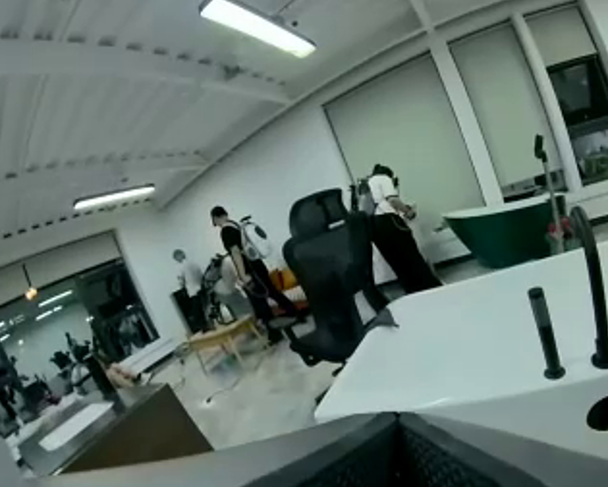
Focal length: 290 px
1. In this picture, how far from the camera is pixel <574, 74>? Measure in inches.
Estimated at 78.7 inches.
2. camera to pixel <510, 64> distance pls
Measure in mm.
I'd say 2343 millimeters.
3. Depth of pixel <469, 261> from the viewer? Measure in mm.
That's 2954 millimeters.
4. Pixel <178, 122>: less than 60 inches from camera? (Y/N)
N.
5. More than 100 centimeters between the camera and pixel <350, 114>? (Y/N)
Y.
